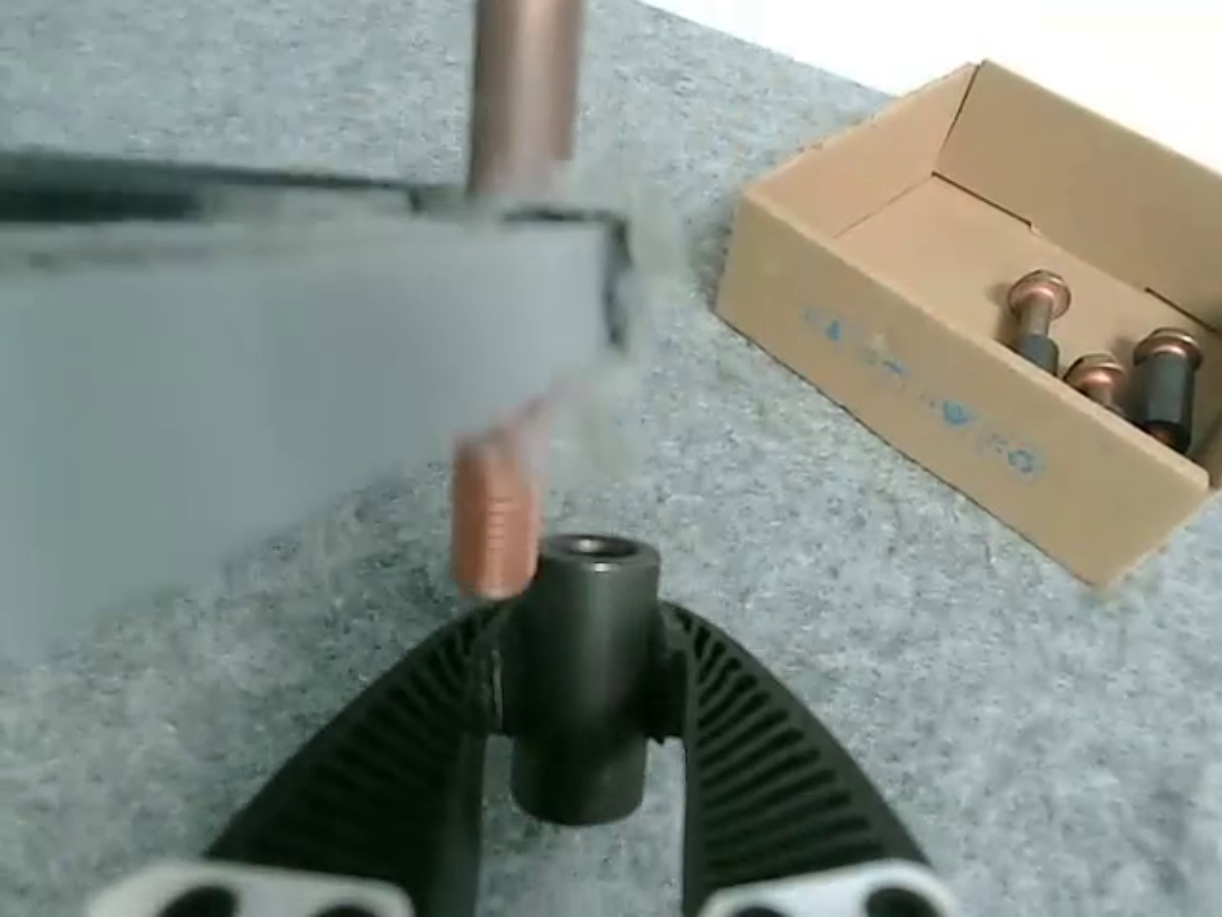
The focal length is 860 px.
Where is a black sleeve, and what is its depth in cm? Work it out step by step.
Position in the image: (575, 671)
Endpoints: (551, 820), (603, 536)
Size in the image = √((603 − 551)² + (820 − 536)²) = 289 px
True size ≈ 3.8 cm
Distance = focal length × true size / size in the image = 860 × 3.8 / 289 = 11.3 cm
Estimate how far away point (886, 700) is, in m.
0.219
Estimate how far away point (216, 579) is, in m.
0.220
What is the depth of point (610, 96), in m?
0.394
